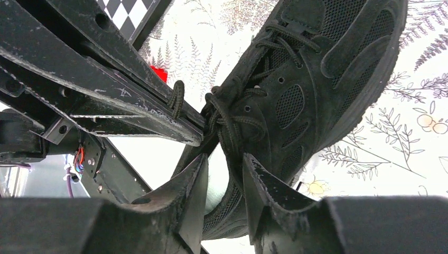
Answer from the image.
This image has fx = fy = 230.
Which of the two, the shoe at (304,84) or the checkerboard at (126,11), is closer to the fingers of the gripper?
shoe
